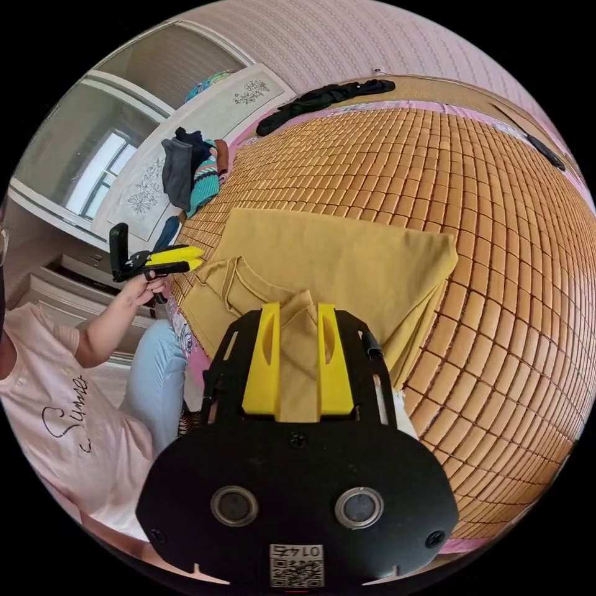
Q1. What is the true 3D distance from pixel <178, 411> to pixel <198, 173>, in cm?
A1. Approx. 84.2 cm

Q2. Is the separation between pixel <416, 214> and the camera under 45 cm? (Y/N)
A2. Y

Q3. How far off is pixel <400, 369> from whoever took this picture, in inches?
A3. Approx. 5.8 in

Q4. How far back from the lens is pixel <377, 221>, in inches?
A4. Approx. 8.3 in

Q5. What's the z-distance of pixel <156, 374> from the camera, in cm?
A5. Approx. 37.5 cm

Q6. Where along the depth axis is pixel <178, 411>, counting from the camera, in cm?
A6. Approx. 37.5 cm

